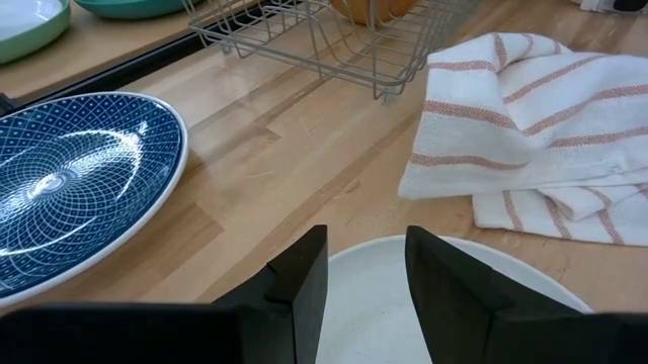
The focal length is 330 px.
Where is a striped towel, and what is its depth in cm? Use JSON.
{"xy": [532, 140], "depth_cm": 20.5}
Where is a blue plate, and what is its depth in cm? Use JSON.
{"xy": [93, 147], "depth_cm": 31.0}
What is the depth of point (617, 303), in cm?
19.8
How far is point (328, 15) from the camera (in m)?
0.503
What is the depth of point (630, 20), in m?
0.439
